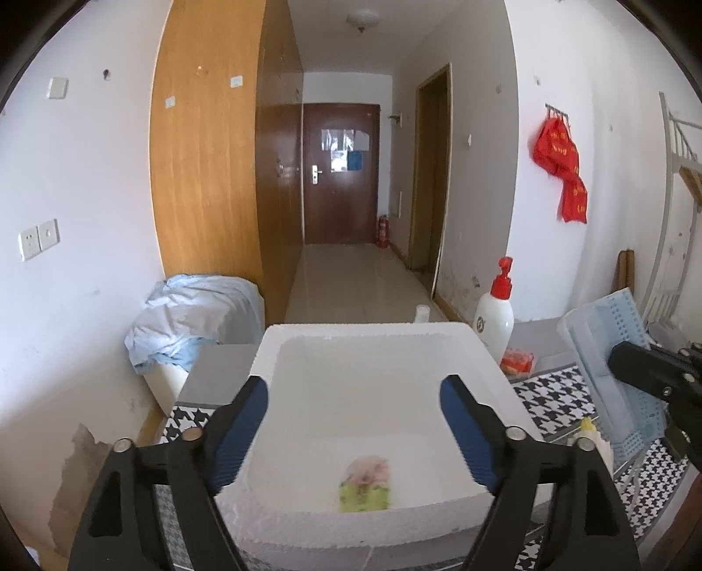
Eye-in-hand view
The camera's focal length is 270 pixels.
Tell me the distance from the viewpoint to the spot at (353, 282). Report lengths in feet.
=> about 8.5 feet
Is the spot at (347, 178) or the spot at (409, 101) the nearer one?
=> the spot at (409, 101)
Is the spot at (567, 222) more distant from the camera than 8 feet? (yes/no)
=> no
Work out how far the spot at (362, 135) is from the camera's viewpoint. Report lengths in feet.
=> about 10.2 feet
